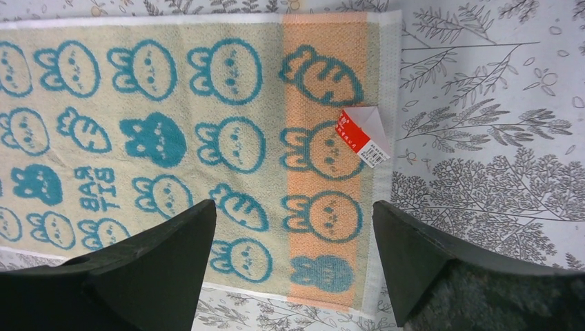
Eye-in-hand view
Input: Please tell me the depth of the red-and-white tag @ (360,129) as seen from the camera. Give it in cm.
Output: The red-and-white tag @ (360,129) has a depth from the camera of 21.7 centimetres.
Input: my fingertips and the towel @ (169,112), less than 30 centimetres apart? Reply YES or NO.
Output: YES
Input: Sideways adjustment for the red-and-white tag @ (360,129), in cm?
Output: Measured sideways from the fingers, the position of the red-and-white tag @ (360,129) is 4.8 centimetres to the right.
